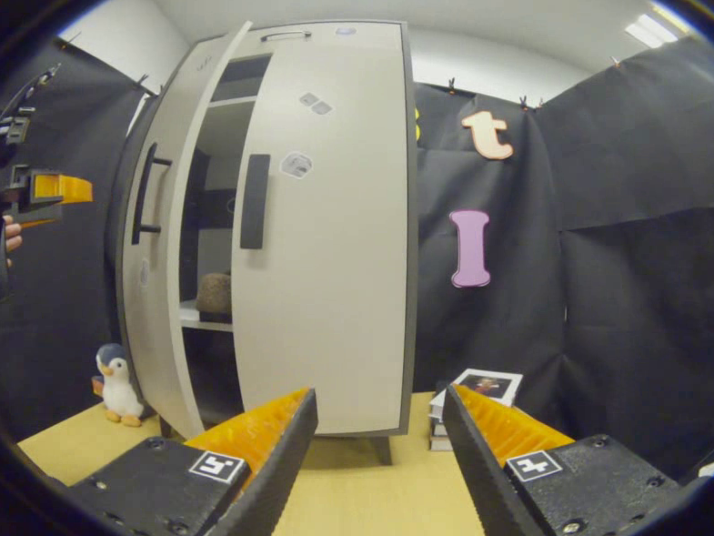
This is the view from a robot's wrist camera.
how far the point at [568, 330] from the point at [426, 329]
Report lengths in inches. Roughly is fine. Just the number. -> 23
Find the difference in distance from the camera, the point at [463, 211] versus the point at [377, 434]. Report lengths in inches. Roughly is fine. Just the number. -> 22
From this vantage point, how far off is the point at [477, 207]? Report lengths in inches. Roughly is fine. Just the number. -> 37
